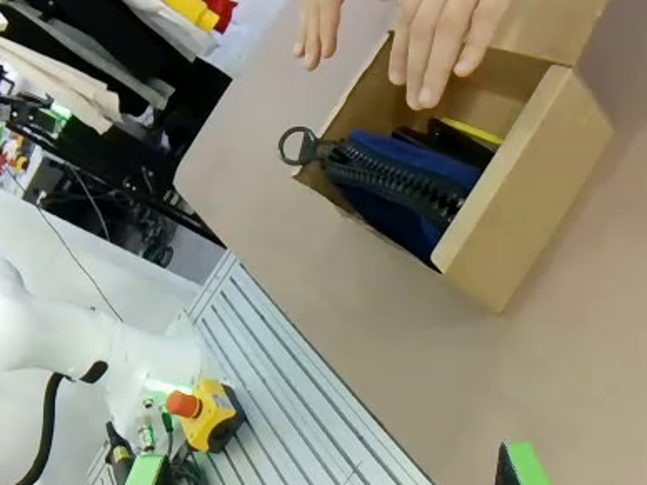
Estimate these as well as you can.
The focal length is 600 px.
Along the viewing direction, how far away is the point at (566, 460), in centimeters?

37.0

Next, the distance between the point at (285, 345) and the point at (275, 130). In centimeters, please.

30.7

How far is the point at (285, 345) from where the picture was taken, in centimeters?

86.4

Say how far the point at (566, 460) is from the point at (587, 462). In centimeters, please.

1.6

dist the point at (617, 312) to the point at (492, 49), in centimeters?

23.4

